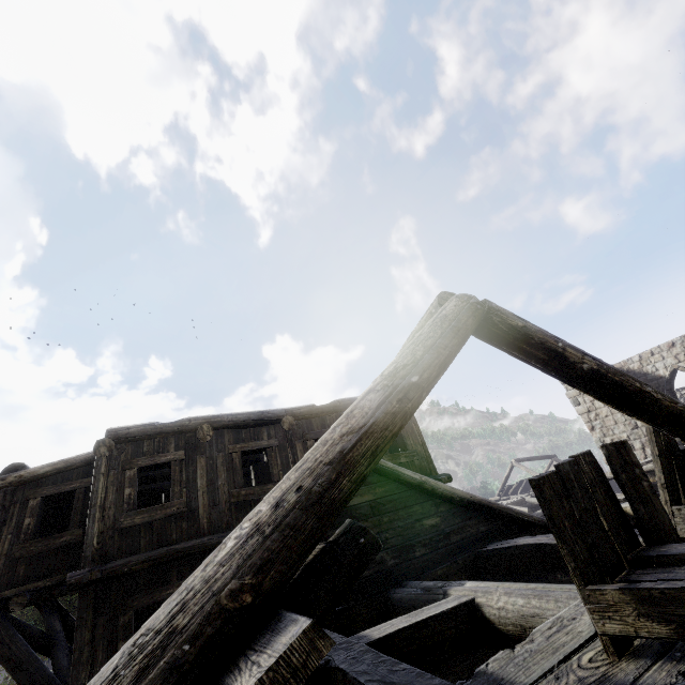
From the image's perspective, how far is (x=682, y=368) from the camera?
1795cm

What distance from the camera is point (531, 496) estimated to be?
26812mm

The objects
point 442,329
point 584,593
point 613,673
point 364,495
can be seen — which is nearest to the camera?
point 613,673

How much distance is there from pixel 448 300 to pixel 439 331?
2.62 feet

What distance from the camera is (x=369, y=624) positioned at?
5688mm

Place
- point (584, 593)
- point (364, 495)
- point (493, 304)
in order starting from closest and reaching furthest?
point (584, 593) < point (493, 304) < point (364, 495)

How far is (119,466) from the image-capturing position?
791 cm

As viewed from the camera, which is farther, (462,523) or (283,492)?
(462,523)

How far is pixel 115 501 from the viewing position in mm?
7520

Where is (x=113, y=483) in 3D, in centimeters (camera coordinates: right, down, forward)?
(-513, 316, 769)

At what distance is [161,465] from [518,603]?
789cm

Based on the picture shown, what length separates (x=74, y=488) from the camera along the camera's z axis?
9070 millimetres

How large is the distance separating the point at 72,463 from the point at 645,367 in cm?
2645

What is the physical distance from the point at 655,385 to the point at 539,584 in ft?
70.5

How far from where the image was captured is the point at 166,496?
47.6 ft

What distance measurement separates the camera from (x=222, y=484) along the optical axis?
8531 mm

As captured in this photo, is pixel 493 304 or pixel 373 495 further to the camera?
pixel 373 495

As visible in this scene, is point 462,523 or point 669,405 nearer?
point 669,405

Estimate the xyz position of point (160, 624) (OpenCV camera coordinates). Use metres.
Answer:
(-0.83, 1.29, 1.57)

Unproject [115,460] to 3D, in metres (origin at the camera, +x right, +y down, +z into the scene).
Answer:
(-5.27, 2.74, 7.93)

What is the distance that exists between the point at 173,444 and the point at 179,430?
1.16ft

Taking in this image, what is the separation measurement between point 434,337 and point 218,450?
758 cm

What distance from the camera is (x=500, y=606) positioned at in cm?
370
